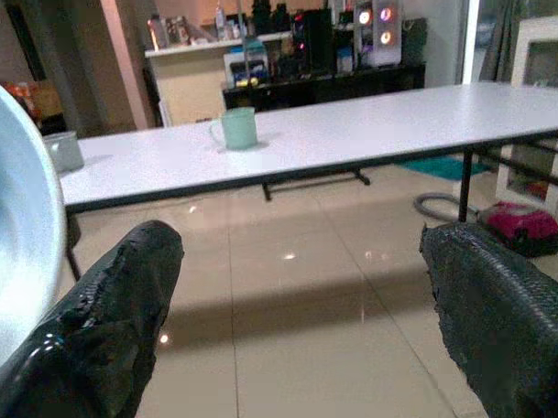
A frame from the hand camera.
Between the spot at (x=516, y=412) and the spot at (x=142, y=240), the one lying at greater depth is the spot at (x=142, y=240).
The z-distance from the camera to the spot at (x=137, y=286) is 2.9 in.
The image puts the spot at (x=531, y=332) at a depth of 2.4 in.
The depth of the spot at (x=5, y=251) is 6.3 in.
The 3D distance between the spot at (x=531, y=332) and the spot at (x=516, y=412) comes to 0.6 in.
